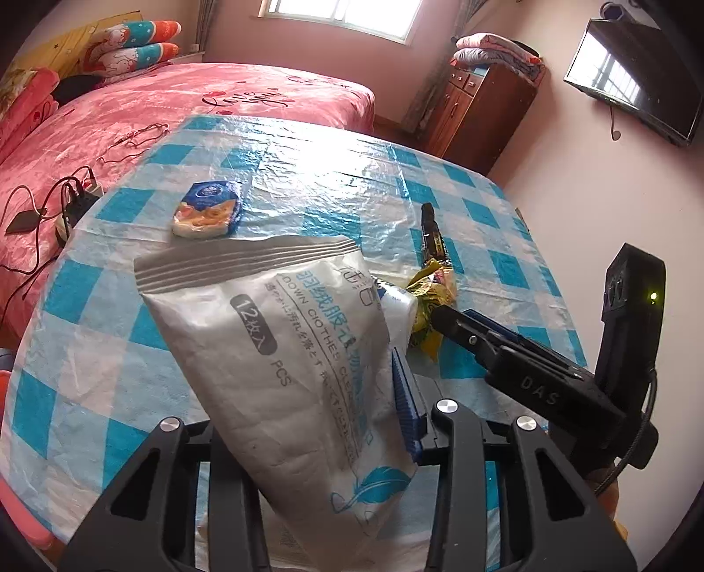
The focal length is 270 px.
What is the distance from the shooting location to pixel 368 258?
23.9cm

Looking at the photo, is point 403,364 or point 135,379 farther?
point 135,379

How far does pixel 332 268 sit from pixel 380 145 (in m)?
0.396

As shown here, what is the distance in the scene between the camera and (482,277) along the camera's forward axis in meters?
0.272

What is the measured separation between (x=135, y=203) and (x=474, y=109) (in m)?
1.542

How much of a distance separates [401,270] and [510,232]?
0.820 feet

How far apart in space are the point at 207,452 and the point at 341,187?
0.955ft

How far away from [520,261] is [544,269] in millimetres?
63

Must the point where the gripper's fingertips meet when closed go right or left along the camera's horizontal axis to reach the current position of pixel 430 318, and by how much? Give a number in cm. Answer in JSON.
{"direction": "right", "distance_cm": 5.6}

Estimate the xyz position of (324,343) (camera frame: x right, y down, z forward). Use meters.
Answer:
(-0.007, 0.016, 0.077)

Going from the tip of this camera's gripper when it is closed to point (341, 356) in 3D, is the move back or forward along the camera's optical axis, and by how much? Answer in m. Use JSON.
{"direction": "back", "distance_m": 0.049}

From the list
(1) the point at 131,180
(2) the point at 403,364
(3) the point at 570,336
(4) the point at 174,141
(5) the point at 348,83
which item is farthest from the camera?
(5) the point at 348,83

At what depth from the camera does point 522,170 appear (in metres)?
1.030

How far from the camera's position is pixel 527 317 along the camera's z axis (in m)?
0.257

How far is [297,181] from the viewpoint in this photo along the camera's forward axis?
0.286 metres

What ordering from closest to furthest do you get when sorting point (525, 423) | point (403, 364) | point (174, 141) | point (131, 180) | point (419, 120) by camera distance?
point (525, 423)
point (403, 364)
point (131, 180)
point (174, 141)
point (419, 120)

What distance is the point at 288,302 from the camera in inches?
2.92

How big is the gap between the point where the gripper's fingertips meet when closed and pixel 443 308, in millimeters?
77

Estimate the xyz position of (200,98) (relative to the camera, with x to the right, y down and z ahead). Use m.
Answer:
(-0.489, -0.629, 0.632)

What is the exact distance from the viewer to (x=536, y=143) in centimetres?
93.2

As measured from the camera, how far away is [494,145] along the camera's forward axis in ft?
4.030

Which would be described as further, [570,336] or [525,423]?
[570,336]

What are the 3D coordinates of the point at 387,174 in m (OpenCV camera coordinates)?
(0.055, -0.157, 0.349)

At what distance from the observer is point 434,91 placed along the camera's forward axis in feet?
5.870

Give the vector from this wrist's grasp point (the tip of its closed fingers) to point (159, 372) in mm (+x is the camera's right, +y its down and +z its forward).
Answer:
(-118, 18, 4)

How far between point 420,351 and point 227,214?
0.637 ft

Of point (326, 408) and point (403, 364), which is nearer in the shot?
point (326, 408)
